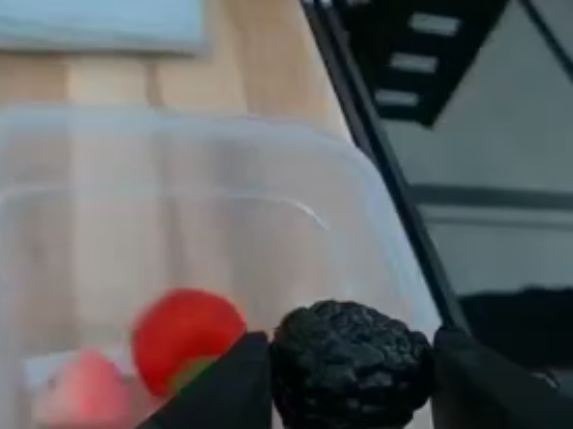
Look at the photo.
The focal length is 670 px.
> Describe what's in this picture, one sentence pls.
A gripper with dark fingers holds a black, wrinkled, bumpy object over a clear container with a round red item and a pinkish one in it, on a striped wooden surface.
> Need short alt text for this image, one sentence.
Dark gripper holding a bumpy black object above a clear tub with red and pink items.
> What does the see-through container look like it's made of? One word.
Plastic
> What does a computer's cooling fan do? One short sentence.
It moves air through the machine to carry heat away from the parts.
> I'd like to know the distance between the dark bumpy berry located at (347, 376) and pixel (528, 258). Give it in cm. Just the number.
135.0
